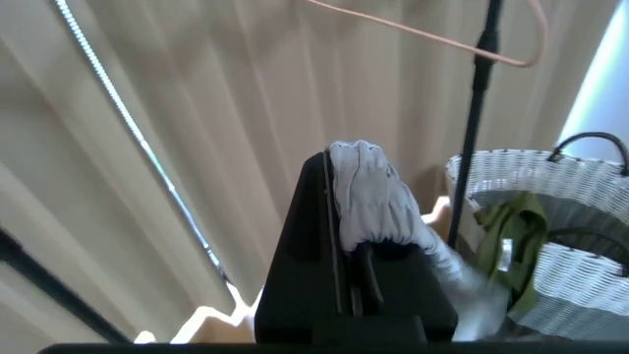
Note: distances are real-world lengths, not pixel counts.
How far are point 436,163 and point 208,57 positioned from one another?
73.8 cm

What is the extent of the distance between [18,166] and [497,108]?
1.186 m

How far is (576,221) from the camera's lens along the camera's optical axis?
0.849m

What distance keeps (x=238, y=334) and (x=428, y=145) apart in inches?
32.99

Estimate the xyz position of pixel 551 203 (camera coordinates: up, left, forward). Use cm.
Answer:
(-7.5, -64.4, 84.4)

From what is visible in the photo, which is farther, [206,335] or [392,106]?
[206,335]

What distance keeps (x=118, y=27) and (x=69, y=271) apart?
620mm

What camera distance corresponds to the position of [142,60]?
56.2cm

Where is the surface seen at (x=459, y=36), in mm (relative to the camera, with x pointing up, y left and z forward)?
(337, -361, 773)

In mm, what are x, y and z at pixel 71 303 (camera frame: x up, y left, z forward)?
(-178, 332, 437)

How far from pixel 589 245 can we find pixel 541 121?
47.5 cm

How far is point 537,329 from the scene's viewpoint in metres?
0.715

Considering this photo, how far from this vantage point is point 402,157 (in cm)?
93.2

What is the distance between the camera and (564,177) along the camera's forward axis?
0.786 meters

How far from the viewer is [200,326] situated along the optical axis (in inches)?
41.07

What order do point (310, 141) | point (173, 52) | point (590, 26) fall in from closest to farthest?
point (173, 52) → point (310, 141) → point (590, 26)

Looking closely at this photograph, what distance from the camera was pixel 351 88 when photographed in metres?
0.752

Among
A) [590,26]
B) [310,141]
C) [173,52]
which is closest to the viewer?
[173,52]

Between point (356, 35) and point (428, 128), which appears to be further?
point (428, 128)

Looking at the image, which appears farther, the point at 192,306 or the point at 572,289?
the point at 192,306

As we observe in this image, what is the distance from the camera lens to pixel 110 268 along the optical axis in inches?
30.84

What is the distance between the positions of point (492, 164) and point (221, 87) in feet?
2.254

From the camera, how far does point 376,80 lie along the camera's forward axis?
0.753 m
